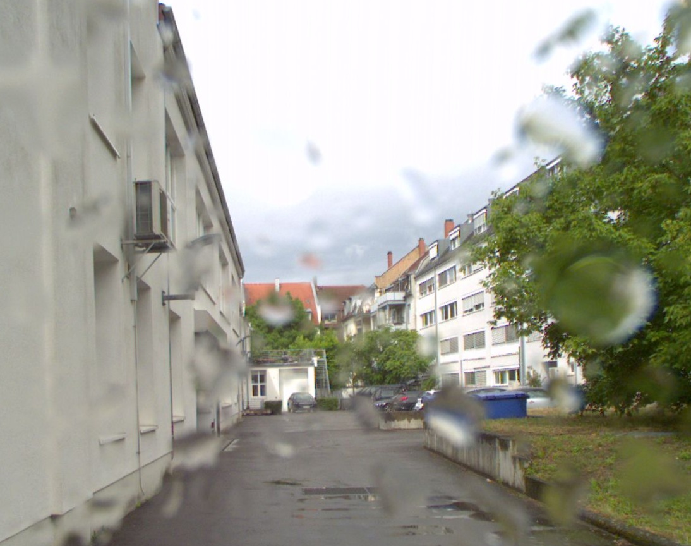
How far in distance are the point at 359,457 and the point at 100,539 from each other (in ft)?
28.0

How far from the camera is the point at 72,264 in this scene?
18.7ft

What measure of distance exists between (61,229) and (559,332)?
10.3 metres

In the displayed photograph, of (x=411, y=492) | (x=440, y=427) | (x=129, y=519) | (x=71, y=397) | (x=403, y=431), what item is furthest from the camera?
(x=403, y=431)

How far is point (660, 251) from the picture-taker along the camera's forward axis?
10.7m

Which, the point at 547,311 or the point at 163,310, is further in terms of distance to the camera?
the point at 547,311

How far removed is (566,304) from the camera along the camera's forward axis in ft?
37.2

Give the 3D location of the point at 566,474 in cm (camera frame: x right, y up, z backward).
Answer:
(307, -283, -896)

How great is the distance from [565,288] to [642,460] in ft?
10.8

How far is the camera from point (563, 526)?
760cm

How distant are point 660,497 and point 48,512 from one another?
689 cm

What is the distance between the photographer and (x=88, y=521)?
5.53m

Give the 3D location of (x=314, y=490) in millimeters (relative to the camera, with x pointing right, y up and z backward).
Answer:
(-507, -3477, -9658)

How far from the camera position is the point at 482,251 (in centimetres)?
1261

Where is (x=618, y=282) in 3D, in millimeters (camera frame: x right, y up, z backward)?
(4070, -226, -10433)

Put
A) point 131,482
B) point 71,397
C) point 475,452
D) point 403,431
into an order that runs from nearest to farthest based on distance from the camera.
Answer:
point 71,397
point 131,482
point 475,452
point 403,431

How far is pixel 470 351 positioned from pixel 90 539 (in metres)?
49.3

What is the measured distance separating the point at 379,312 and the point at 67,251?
70.3 metres

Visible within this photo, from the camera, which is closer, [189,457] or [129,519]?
[129,519]

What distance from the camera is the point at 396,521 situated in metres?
7.25

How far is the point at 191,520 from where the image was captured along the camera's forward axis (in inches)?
279

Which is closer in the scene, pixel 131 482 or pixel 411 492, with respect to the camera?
pixel 131 482

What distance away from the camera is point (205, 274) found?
21570 mm
